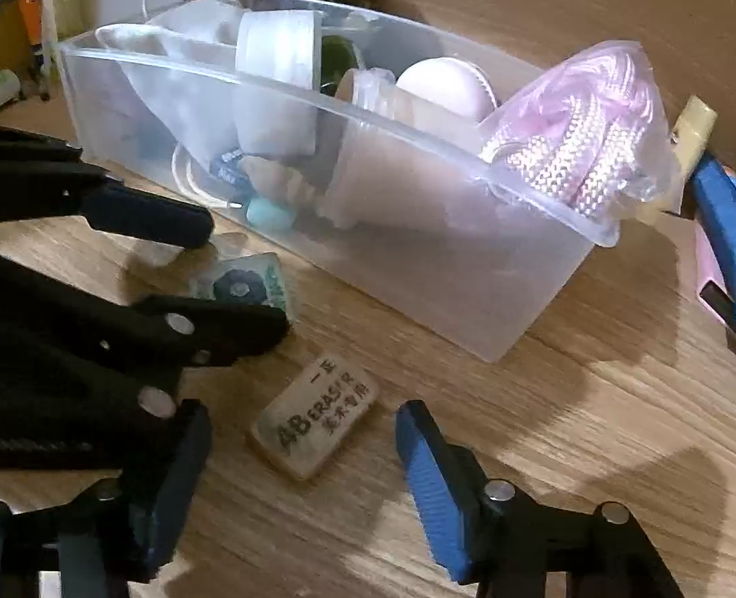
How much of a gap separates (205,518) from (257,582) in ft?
0.081

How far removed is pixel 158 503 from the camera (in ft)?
0.207

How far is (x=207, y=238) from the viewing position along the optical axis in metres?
0.164

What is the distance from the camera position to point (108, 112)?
162 mm

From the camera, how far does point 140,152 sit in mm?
177

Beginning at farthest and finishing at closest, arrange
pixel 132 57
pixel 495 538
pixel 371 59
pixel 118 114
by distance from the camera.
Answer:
pixel 371 59 > pixel 118 114 > pixel 132 57 > pixel 495 538

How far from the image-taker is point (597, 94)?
10.4 centimetres

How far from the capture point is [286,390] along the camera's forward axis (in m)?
0.122

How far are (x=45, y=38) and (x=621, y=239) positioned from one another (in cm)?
53.8

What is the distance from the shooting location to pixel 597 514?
0.235ft

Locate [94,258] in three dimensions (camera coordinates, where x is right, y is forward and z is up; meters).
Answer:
(-0.119, 0.153, 0.019)

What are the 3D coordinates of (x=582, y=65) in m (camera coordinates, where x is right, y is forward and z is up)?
(0.100, 0.145, 0.102)

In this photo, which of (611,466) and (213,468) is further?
(611,466)

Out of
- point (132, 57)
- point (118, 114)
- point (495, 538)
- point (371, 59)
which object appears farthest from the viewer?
point (371, 59)

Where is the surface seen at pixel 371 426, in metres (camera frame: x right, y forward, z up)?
(0.002, 0.130, -0.041)

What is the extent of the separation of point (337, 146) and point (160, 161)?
0.108 meters

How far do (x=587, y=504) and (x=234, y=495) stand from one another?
12.2 centimetres

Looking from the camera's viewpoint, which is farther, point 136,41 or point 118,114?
point 118,114

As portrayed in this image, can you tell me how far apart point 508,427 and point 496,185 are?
8.4 cm

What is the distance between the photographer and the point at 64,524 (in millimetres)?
52

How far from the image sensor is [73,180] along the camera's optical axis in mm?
111

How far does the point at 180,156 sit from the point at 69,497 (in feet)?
0.486

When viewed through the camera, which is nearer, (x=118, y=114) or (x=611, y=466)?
(x=611, y=466)
